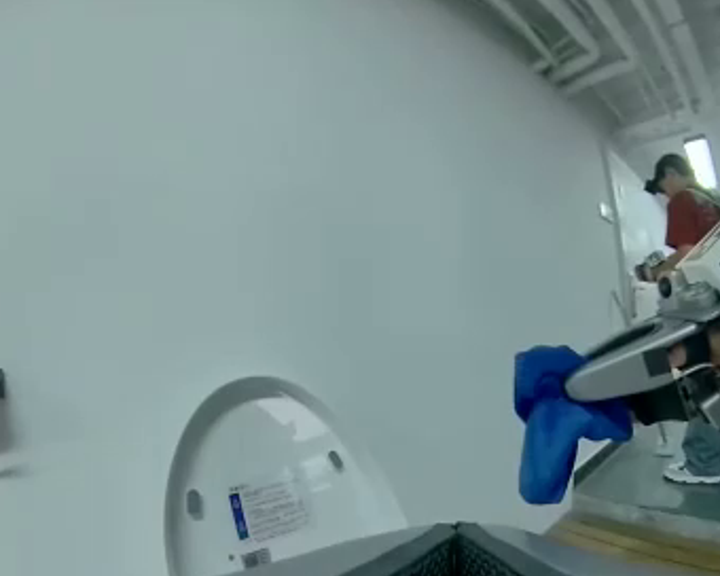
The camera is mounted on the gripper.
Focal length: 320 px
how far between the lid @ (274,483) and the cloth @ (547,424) about 20.2 in
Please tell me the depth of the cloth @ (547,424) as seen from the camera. about 7.6 in
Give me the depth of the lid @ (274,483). about 20.5 in
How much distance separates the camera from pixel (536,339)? about 42.3 in
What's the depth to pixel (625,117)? about 76.4 in
